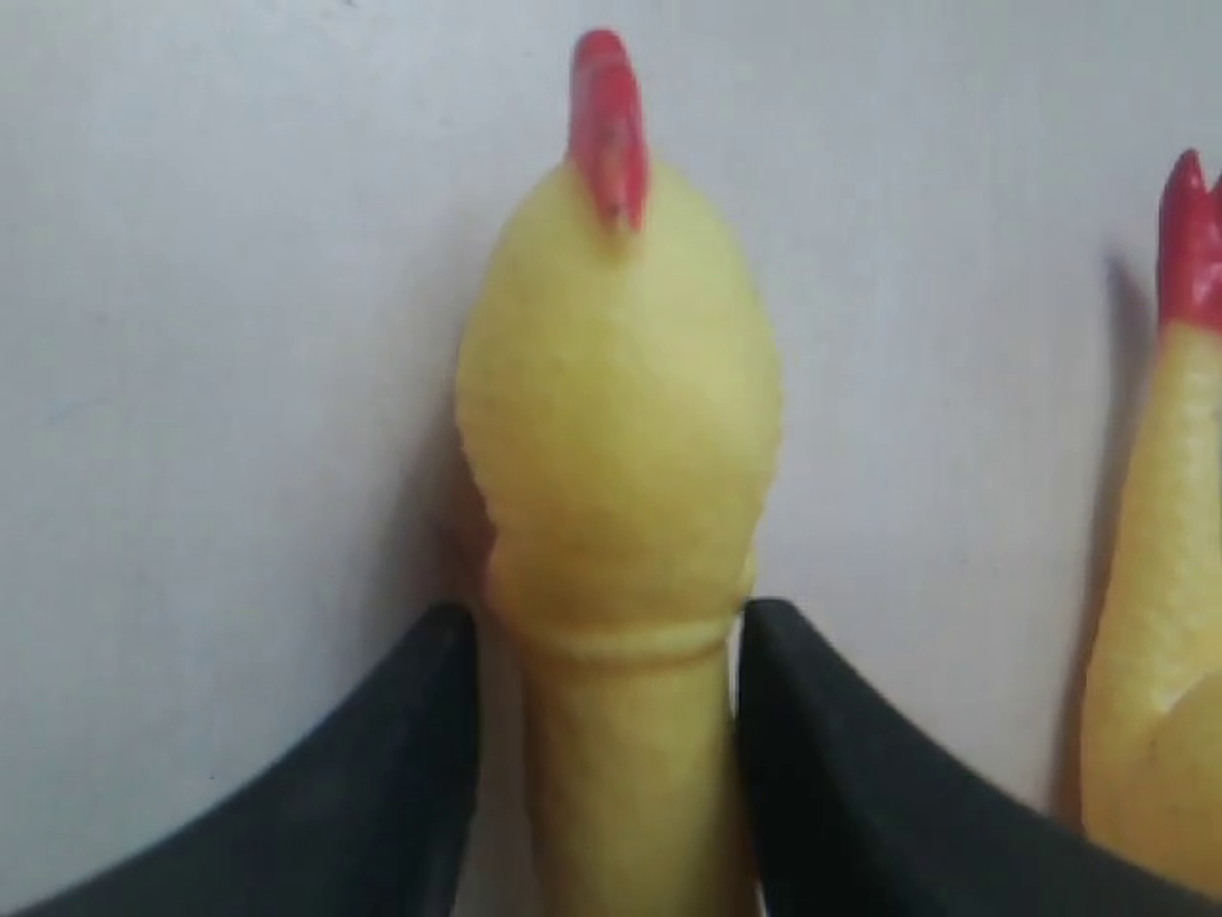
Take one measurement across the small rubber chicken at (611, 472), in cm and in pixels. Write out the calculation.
Physical span ≈ 3.3 cm
Endpoints: (472, 472), (774, 472)
Span in pixels = 774 − 472 = 302 px
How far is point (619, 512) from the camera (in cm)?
9.2
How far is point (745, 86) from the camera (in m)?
0.170
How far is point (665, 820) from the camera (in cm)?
9.9
